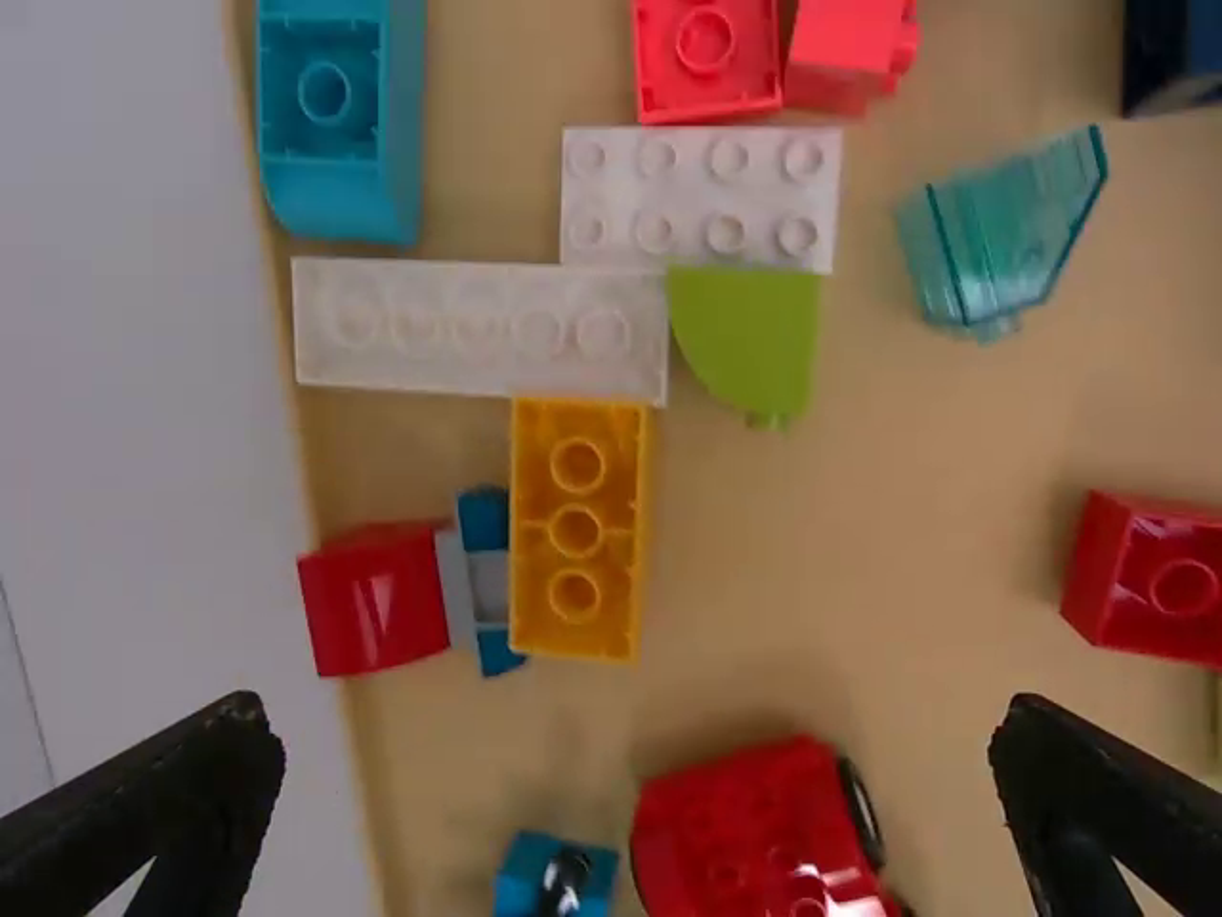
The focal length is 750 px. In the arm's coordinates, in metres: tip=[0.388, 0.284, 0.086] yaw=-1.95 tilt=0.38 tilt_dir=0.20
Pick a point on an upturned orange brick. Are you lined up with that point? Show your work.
Upturned orange brick: at (579, 530)
Going straight down, the gripper lands at: (717, 539)
Offset right in the image ≈ -0.033 m
Offset up in the image ≈ 0.006 m
Image right, in the arm's axes = (cos(yaw), sin(yaw)) = (cos(-1.95), sin(-1.95)) = (-0.370, -0.929)
Image up, in the arm's axes = (-sin(yaw), cos(yaw)) = (0.929, -0.370)
Move = offset right * image right + offset up * image up = -0.033 * (-0.370, -0.929) + 0.006 * (0.929, -0.370) = (0.018, 0.028) m
New position = tip + move = (0.388, 0.284) + (0.018, 0.028) = (0.406, 0.312) m
Distance to move = sqrt(0.018^2 + 0.028^2) = 0.033 m
Lined up (within 0.02 m)? 0.033 >= 0.02, so no
